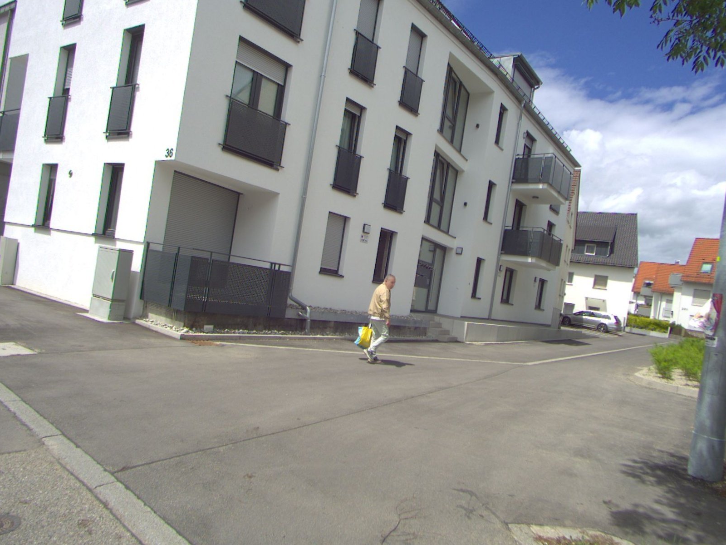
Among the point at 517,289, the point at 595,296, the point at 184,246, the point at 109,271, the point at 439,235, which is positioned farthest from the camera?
the point at 595,296

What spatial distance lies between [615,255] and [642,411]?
39902mm

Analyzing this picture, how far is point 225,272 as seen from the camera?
8.86 m

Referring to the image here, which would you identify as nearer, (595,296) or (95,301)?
(95,301)

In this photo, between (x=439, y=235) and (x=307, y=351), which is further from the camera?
(x=439, y=235)

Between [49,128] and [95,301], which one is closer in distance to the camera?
[95,301]

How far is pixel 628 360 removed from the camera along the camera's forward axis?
16673 mm

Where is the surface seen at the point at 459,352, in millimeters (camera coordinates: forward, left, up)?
(12104, -2618, -2084)

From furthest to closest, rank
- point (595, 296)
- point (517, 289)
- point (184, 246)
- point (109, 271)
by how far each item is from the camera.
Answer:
1. point (595, 296)
2. point (517, 289)
3. point (184, 246)
4. point (109, 271)

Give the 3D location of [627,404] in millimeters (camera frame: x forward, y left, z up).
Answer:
(7945, -4674, -2256)

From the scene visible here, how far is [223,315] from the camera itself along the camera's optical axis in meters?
9.05

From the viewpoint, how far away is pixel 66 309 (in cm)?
951

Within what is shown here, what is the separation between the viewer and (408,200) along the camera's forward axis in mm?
13960

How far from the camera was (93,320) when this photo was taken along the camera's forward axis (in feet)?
27.6

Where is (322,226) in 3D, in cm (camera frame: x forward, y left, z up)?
(1165, 105, 115)

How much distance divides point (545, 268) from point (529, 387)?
41.1 ft

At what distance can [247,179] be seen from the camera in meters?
9.91

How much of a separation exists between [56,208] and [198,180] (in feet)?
12.9

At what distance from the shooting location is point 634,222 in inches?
1764

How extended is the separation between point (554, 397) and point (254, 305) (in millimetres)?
6041

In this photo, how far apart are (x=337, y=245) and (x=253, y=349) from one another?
15.5 ft

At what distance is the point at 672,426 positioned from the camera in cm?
666

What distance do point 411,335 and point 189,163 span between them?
25.5ft
